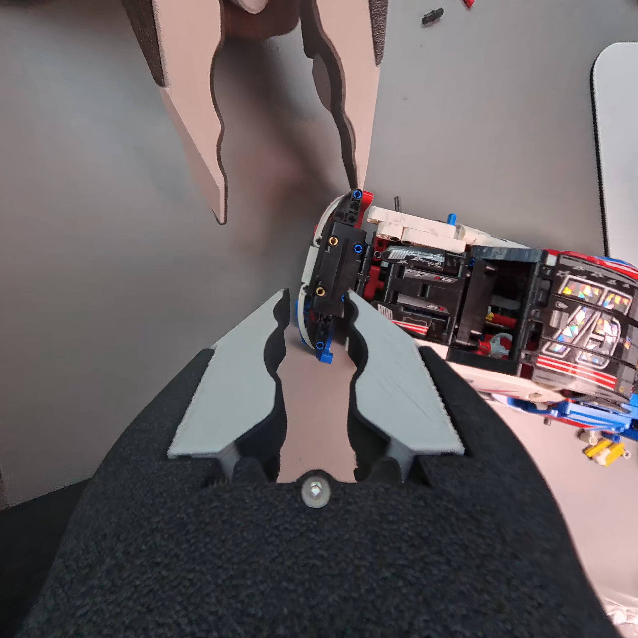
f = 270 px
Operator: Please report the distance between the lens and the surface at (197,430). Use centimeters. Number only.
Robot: 6.7
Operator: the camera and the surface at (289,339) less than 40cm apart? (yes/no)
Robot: Yes.
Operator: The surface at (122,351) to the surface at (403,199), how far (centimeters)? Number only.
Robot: 23.1
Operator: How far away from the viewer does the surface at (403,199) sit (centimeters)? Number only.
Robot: 20.8
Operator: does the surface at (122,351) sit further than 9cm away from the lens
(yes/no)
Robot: Yes.
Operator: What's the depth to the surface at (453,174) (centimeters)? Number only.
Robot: 21.3
